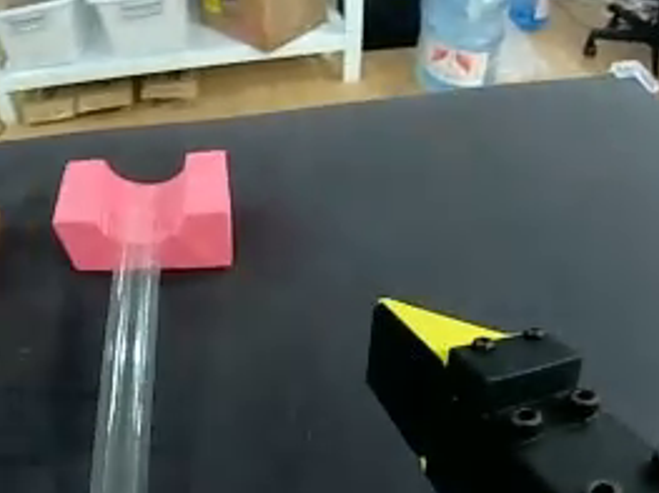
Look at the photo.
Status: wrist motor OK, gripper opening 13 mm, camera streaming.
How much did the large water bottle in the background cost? Can't tell from the photo.
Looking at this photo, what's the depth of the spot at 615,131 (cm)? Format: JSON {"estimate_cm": 33.8}
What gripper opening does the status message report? 13 mm.
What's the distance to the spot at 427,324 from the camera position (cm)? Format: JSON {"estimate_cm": 10.4}
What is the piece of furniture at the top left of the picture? It is a white shelving unit holding bins and a box.
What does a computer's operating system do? It manages the computer's hardware and lets other programs run on it.
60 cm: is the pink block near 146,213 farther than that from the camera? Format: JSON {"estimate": false}
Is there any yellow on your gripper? Yes, there is a yellow surface on the gripper's finger.
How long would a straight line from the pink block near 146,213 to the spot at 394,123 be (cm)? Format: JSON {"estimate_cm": 16.9}
